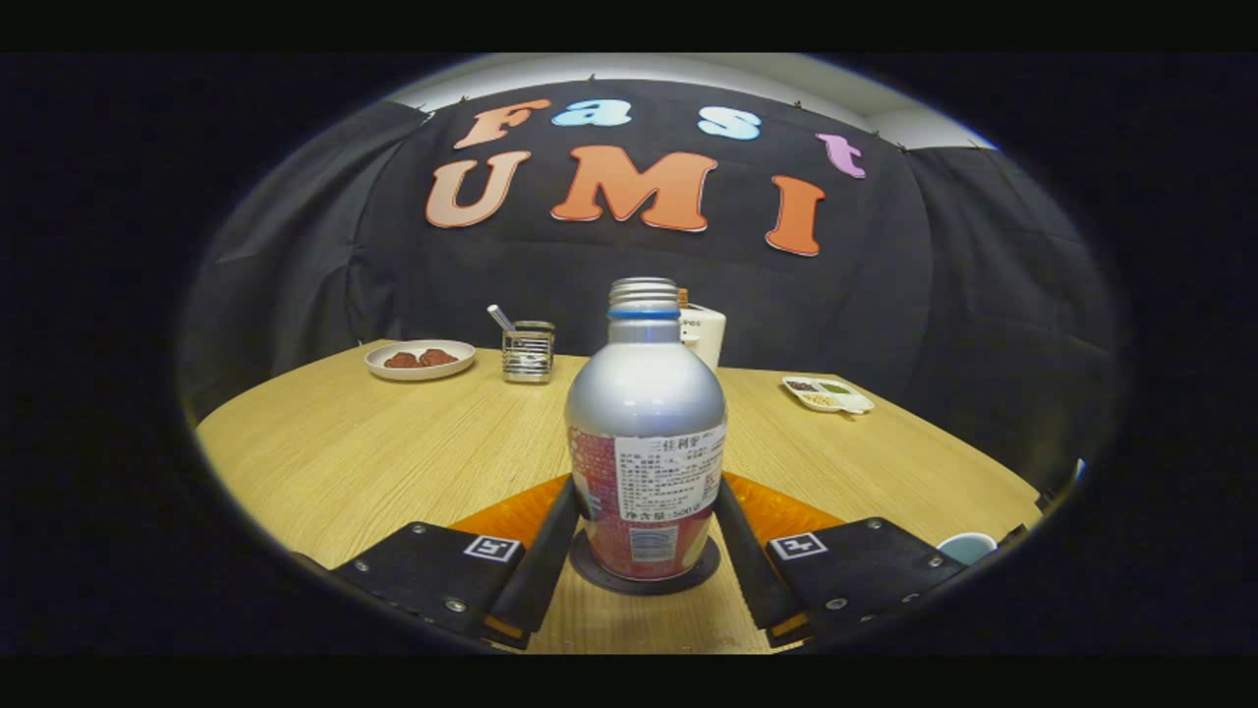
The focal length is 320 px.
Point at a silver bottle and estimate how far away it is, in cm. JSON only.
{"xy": [644, 396], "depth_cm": 10.1}
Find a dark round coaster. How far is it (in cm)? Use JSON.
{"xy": [587, 566], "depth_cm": 13.7}
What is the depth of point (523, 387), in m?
0.424
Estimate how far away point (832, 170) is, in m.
0.620
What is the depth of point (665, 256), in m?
0.714
